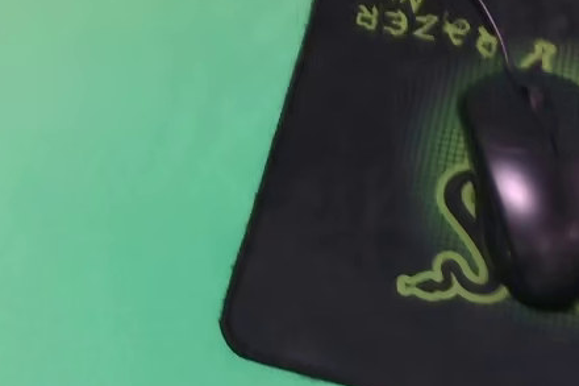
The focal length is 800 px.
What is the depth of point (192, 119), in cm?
39.1
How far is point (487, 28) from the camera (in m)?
0.405
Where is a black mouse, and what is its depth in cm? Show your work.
Position in the image: (537, 141)
Edges: (527, 72), (564, 307)
Span in the image = √((564 − 527)² + (307 − 72)²) = 238 px
Actual span ≈ 10.9 cm
Distance from the camera = focal length × actual span / span in the image = 800 × 10.9 / 238 = 36.6 cm
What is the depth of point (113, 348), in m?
0.349
